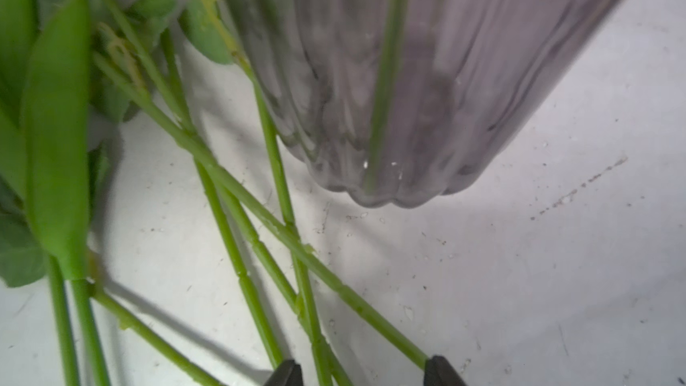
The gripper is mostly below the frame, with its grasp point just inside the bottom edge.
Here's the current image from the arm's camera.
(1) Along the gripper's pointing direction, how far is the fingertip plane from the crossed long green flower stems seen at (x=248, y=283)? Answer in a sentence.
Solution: The fingertips would draw even with the crossed long green flower stems seen at (x=248, y=283) after a forward move of 3.9 cm.
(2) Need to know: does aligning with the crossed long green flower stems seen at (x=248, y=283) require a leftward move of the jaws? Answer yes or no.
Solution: yes
